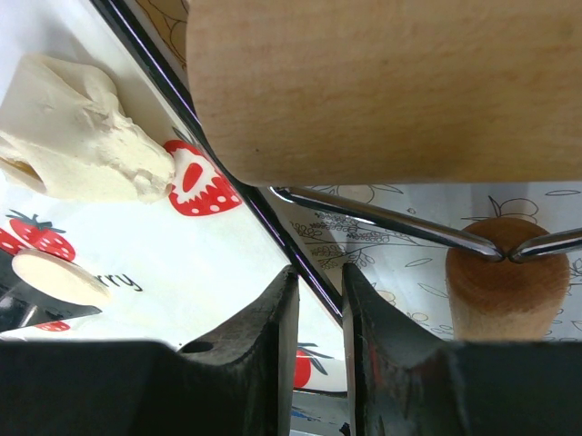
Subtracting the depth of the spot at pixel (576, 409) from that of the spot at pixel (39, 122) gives 7 cm.
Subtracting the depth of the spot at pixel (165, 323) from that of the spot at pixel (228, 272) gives -8 cm.
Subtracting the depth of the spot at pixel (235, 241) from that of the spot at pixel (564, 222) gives -5 cm.
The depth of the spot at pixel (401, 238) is 13 cm.
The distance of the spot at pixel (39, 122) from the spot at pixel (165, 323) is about 18 cm.
